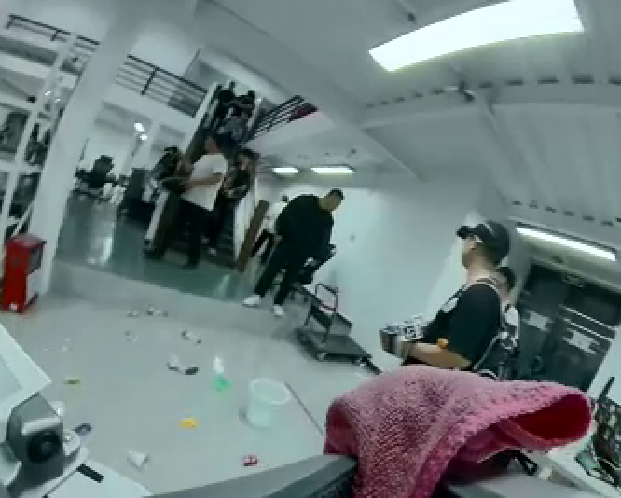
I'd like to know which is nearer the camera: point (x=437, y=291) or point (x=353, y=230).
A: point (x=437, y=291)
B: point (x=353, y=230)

A: point (x=437, y=291)

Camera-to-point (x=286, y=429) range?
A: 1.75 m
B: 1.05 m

A: 1.75 m

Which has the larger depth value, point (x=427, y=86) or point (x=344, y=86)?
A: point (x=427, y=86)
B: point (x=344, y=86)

B: point (x=344, y=86)

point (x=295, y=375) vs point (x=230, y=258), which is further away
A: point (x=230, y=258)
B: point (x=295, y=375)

A: point (x=230, y=258)

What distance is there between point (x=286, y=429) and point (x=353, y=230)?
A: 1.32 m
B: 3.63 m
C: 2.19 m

B: 3.63 m

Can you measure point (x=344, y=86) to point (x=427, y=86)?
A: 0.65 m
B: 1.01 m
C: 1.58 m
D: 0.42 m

B: 1.01 m

